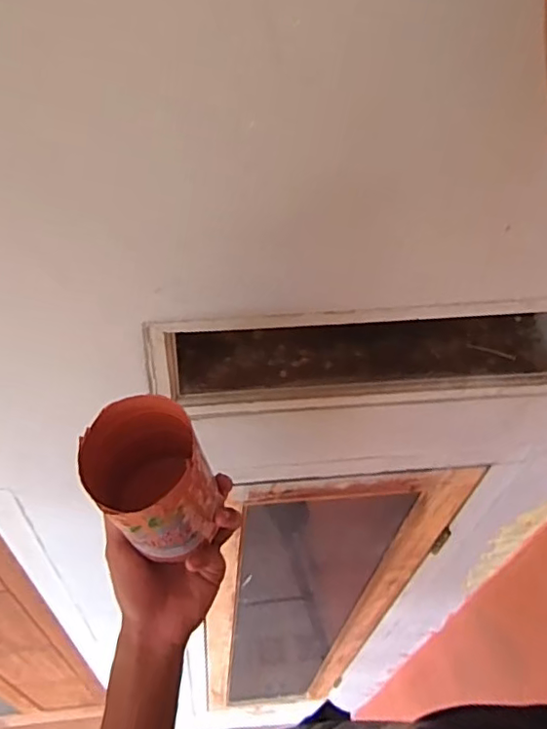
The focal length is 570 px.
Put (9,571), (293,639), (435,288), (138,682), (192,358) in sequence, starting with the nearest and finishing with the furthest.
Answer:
(138,682) < (435,288) < (192,358) < (9,571) < (293,639)

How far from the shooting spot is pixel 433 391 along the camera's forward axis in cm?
64.9

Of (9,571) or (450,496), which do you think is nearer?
(450,496)

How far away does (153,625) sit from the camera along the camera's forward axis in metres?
0.466

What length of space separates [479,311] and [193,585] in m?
0.349

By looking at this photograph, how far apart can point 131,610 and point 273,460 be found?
30.3 centimetres

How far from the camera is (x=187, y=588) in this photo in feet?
1.555

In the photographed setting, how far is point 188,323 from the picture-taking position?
515 millimetres

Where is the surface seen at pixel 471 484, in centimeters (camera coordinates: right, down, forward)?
(28.1, 17.1, 85.3)

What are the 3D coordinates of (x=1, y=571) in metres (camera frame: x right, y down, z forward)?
(-0.522, 0.397, 1.077)

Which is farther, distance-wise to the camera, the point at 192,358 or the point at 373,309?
the point at 192,358

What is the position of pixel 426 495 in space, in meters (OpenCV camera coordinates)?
(0.224, 0.192, 0.876)

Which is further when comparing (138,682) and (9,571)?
(9,571)

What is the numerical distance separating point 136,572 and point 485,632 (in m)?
1.077

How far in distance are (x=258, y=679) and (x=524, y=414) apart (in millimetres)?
2179

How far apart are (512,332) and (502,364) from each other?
0.189ft

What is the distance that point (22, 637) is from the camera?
141.2 cm

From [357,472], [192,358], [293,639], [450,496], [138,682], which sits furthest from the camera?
[293,639]

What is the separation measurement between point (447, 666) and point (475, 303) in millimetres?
1188

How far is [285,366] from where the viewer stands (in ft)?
2.096

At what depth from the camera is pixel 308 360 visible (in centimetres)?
64.5

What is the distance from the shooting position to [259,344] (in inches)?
26.01

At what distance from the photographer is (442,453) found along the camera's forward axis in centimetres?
76.9
